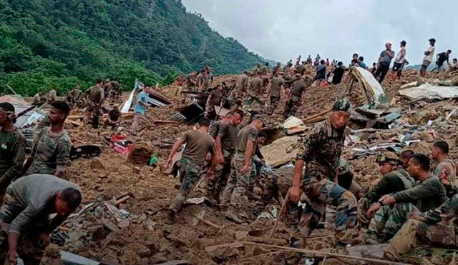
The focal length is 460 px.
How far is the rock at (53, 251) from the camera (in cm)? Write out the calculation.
Edges: (52, 243), (52, 258)
Real size ≈ 15.1 cm
Size in the image = 258 − 243 = 15 px
Depth = focal length × real size ÷ size in the image = 460 × 15.1 ÷ 15 = 463.1 cm
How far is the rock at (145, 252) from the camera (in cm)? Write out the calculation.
Edges: (136, 253), (151, 252)
Real size ≈ 16.8 cm
Size in the image = √((151 − 136)² + (253 − 252)²) = 15 px
Depth = focal length × real size ÷ size in the image = 460 × 16.8 ÷ 15 = 515.2 cm
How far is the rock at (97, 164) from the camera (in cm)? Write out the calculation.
Edges: (89, 166), (104, 166)
Real size ≈ 31.7 cm
Size in the image = 104 − 89 = 15 px
Depth = focal length × real size ÷ size in the image = 460 × 31.7 ÷ 15 = 972.1 cm
